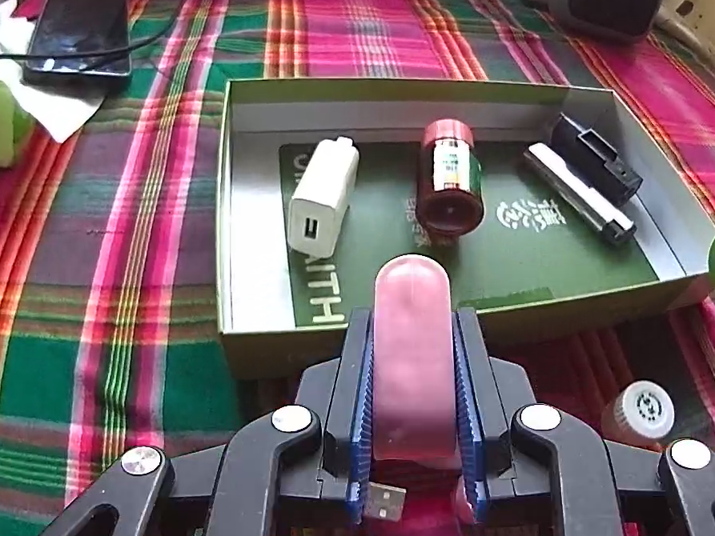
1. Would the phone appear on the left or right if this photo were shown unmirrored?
Left
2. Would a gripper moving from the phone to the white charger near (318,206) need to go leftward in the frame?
No
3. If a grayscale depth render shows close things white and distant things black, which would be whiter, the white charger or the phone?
The white charger
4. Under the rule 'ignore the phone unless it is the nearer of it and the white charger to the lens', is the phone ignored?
Yes
